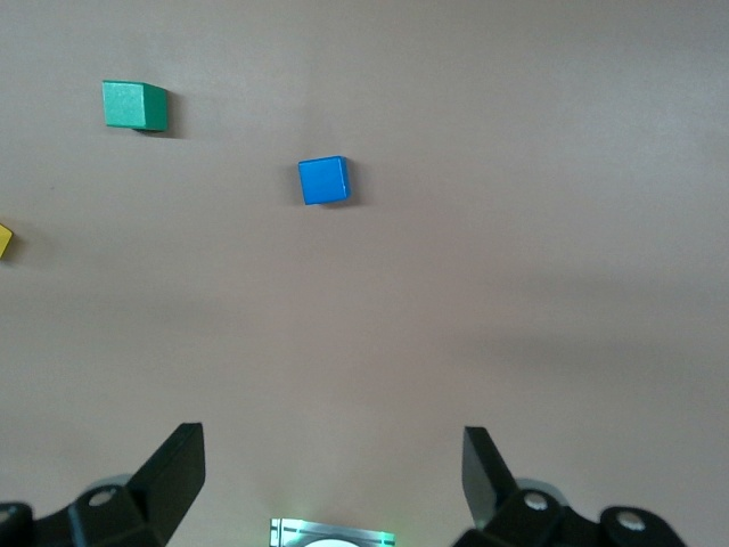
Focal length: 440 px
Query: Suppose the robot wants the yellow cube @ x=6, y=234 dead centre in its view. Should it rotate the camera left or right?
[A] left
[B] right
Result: A
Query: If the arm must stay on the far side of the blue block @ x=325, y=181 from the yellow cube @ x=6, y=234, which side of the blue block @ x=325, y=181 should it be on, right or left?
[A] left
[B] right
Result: B
